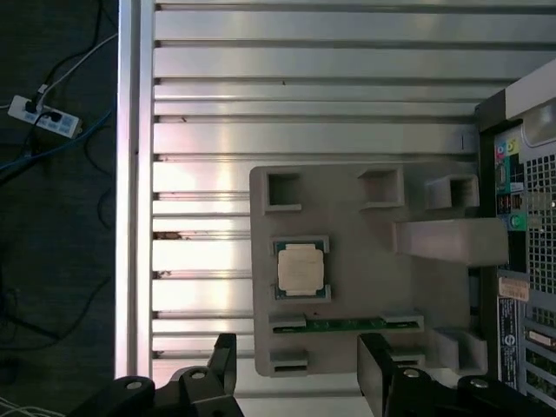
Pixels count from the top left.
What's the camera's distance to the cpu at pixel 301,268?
32.6 centimetres.

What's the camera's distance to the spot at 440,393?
10.9 centimetres.

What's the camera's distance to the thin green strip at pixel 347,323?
33.4 centimetres.

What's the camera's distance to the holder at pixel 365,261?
34.2 centimetres.

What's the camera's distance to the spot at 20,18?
116.9 centimetres.

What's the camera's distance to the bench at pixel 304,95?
35.5 centimetres.

